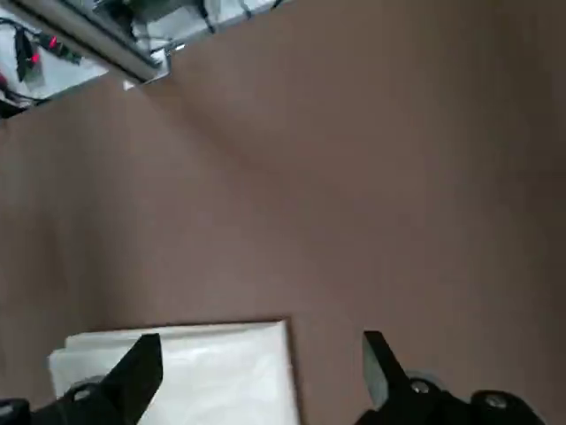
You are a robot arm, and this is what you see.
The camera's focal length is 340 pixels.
The depth of the spot at pixel [466, 179] is 0.390 m.
The depth of the spot at pixel [306, 135] is 0.442 m.
The depth of the spot at pixel [251, 217] is 0.457 m.
The depth of the spot at pixel [26, 227] is 0.561 m.
The depth of the spot at pixel [224, 235] is 0.467 m.
The depth of the spot at pixel [59, 66] is 0.553 m.
In this image, the depth of the spot at pixel [295, 274] is roughly 0.439 m.
